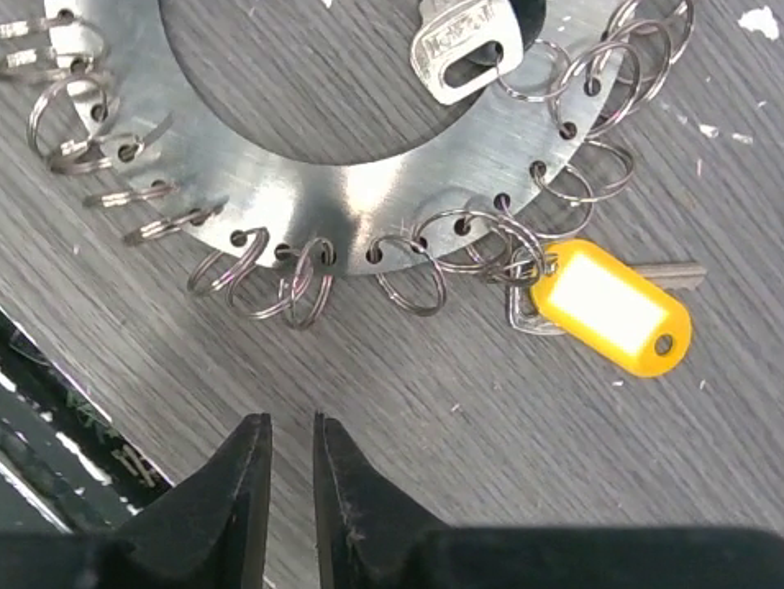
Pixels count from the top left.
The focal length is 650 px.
Excluding the object nearer the right edge of the view, which one remains, the yellow-tagged key at column 606, row 304 or the silver key at column 463, row 18?
the silver key
If this image were rotated 180 degrees, which side of the yellow-tagged key at column 606, row 304 would the gripper be on, left or right?
right
Taking image rows numbered from the bottom, is the row of the silver key at column 463, row 18 minus the row of the yellow-tagged key at column 606, row 304 positive or negative?
positive
